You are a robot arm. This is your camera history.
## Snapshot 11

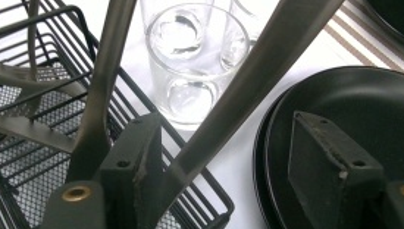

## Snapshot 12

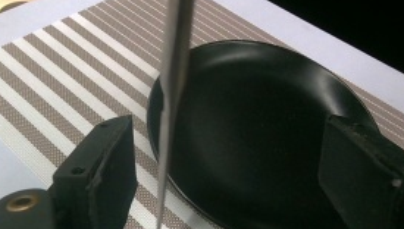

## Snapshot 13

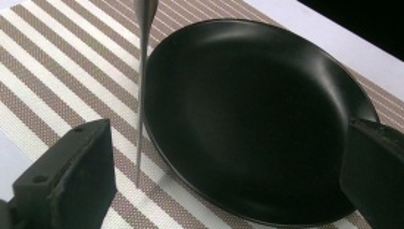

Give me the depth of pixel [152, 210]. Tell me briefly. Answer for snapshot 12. Pixel [152, 210] sits about 9in away.
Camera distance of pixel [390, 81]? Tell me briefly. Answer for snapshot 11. The depth is 12in.
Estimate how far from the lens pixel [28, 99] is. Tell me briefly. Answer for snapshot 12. That's 11in.
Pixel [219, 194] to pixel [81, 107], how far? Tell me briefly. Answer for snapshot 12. Around 6in.
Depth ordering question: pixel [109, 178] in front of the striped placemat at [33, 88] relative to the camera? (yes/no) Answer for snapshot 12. yes
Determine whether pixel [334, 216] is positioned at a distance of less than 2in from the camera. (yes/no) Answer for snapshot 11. no
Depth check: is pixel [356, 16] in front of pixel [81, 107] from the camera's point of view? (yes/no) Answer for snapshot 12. no
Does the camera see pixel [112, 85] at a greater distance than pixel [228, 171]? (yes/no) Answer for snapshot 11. no
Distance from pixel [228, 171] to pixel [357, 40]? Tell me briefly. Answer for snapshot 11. Around 9in, point to point.
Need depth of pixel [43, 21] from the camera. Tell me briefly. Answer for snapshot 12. It's 13in away.
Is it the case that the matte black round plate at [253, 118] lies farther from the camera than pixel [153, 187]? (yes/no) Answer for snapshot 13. yes
